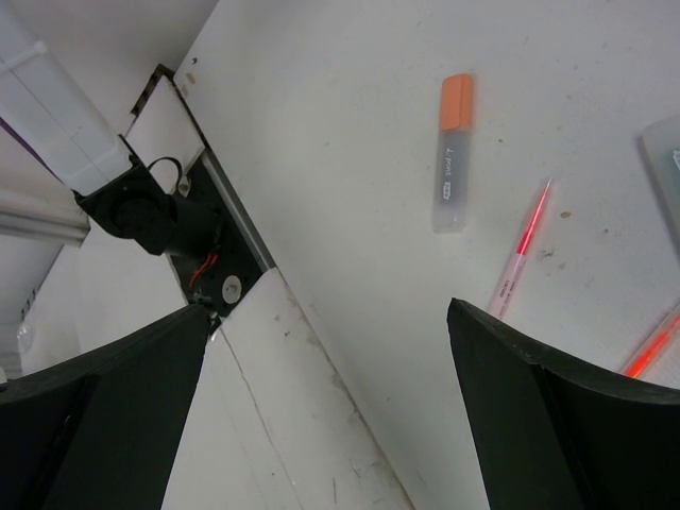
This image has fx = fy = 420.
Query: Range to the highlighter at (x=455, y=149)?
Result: Approx. 30.4 centimeters.
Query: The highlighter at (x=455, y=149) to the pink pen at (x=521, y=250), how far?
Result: Approx. 8.8 centimeters.
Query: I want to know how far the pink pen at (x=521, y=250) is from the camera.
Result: Approx. 26.9 centimeters.
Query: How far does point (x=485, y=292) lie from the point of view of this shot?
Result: Approx. 28.2 centimeters.
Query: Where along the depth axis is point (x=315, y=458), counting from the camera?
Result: Approx. 34.4 centimeters.
